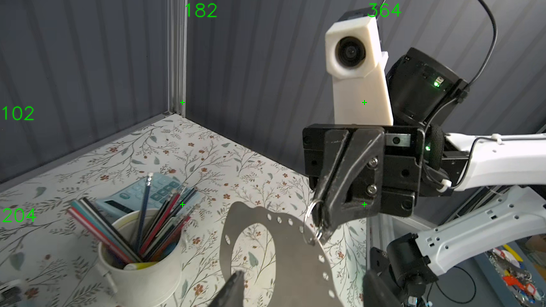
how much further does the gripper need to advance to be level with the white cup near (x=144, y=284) ~0.130 m
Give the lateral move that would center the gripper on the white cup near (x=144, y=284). 0.209 m to the left
